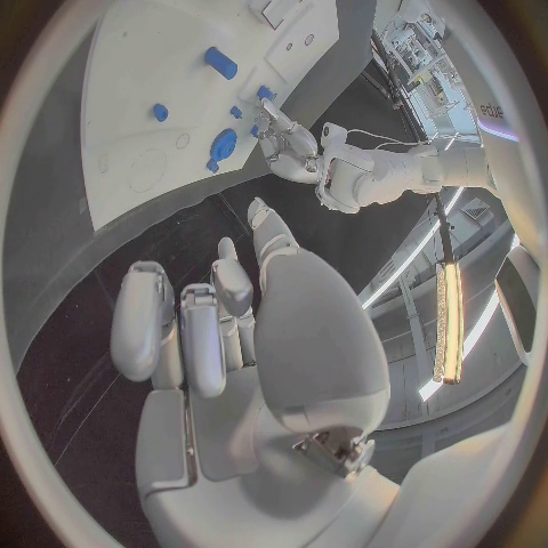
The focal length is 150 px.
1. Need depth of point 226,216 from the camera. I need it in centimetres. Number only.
85.2
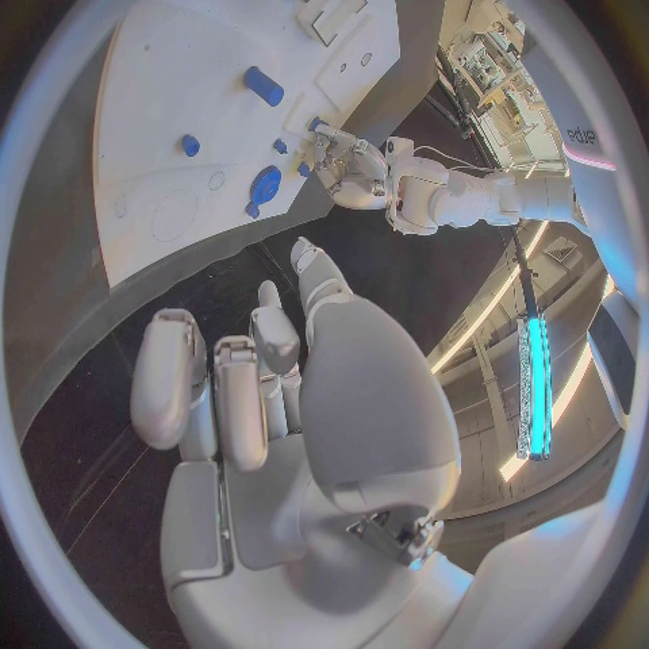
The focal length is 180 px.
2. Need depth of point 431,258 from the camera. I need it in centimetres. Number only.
98.6
